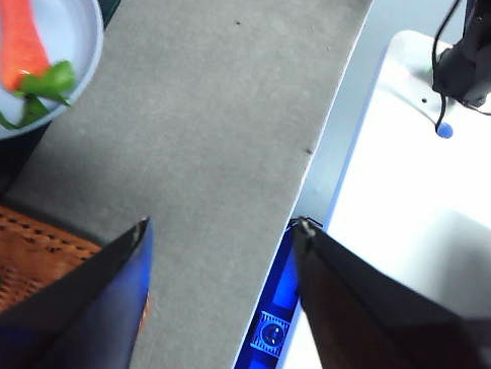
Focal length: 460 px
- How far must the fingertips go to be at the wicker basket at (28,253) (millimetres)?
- 280mm
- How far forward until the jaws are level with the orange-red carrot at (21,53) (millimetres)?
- 321mm
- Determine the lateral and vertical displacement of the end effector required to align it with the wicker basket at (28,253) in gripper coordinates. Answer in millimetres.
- 152mm to the left and 137mm down
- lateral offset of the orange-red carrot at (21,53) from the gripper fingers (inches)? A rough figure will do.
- 8in to the left
